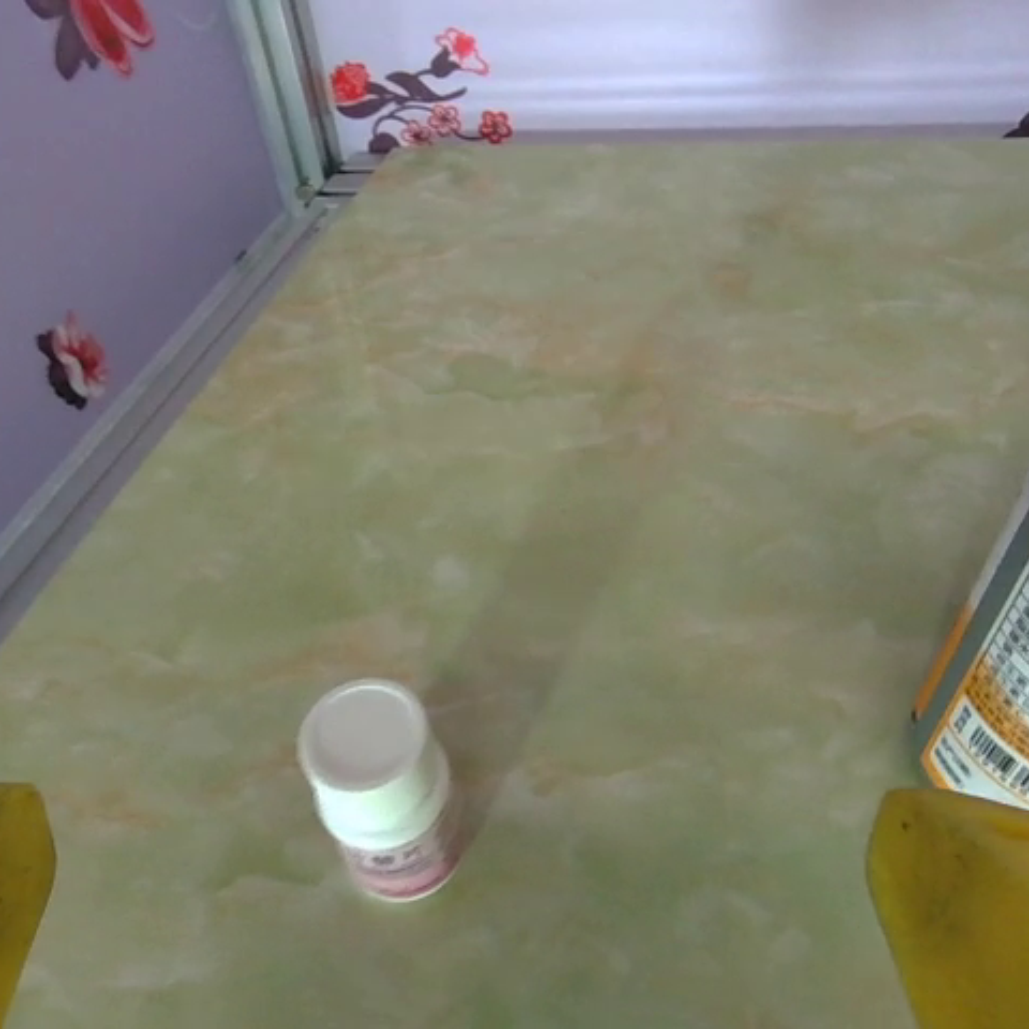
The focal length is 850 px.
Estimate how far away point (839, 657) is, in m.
0.217
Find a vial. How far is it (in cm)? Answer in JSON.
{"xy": [374, 762], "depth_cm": 16.0}
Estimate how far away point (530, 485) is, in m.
0.279
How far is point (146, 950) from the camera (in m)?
0.190
